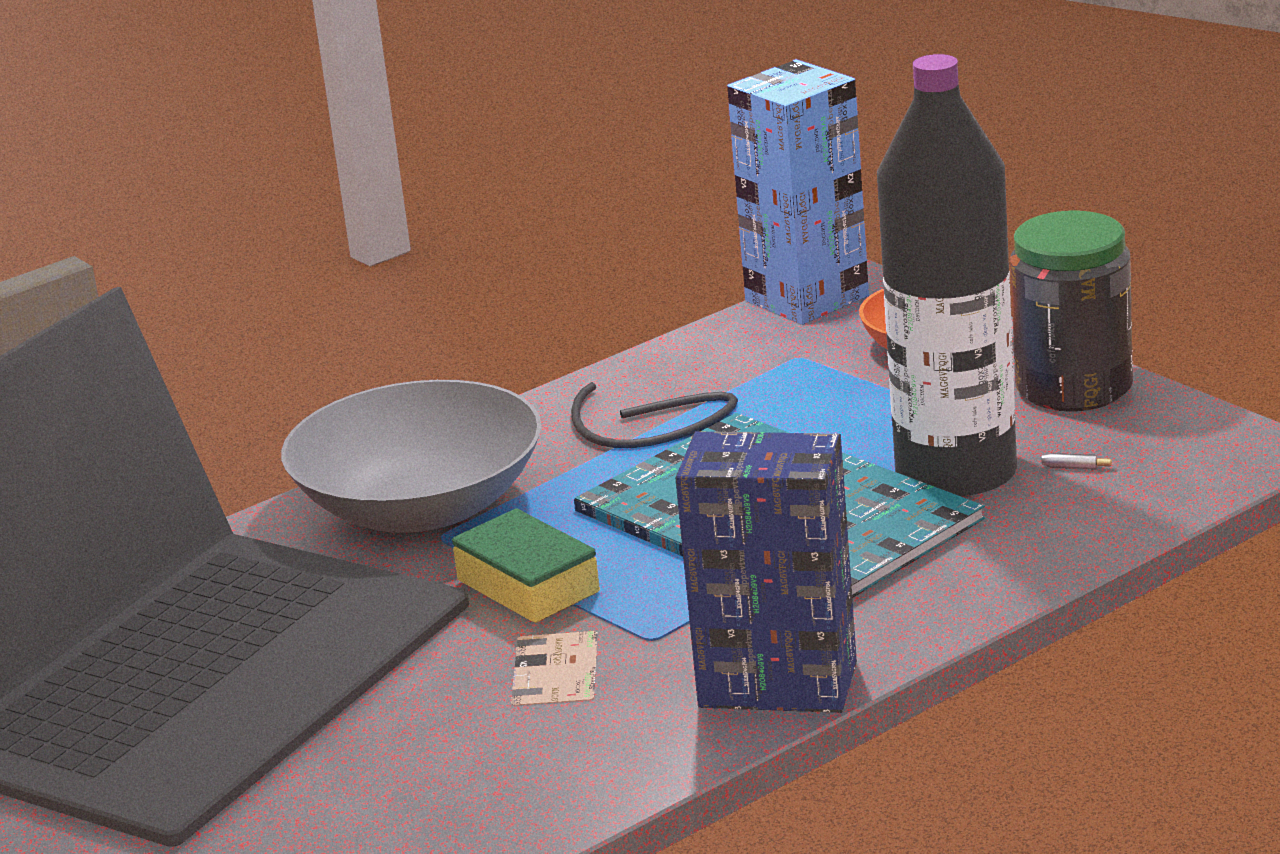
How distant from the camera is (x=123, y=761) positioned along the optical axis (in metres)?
1.903

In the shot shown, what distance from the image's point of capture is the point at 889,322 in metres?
2.107

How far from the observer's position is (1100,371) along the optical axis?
87.41 inches

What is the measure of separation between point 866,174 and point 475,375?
2.769 feet

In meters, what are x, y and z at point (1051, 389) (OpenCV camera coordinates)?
(0.306, -0.028, 2.230)

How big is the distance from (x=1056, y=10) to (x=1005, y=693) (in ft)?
7.353

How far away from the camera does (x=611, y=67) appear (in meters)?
5.228

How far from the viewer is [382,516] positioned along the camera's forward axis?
2110 mm

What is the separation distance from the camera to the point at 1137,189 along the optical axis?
14.874 ft

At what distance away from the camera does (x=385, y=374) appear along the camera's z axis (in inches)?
165.21

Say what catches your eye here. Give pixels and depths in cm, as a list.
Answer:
- bottle [947,291]: 206.2 cm
- laptop [159,601]: 208.3 cm

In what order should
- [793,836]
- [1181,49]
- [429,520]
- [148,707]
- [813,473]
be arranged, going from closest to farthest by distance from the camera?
1. [813,473]
2. [148,707]
3. [429,520]
4. [793,836]
5. [1181,49]

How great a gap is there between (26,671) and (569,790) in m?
0.403

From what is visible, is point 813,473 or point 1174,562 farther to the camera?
point 1174,562

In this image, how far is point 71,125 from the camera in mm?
5220

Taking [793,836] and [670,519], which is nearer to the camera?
[670,519]

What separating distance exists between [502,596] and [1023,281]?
46.5 cm

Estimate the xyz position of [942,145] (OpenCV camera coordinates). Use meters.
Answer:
(0.205, -0.190, 2.030)
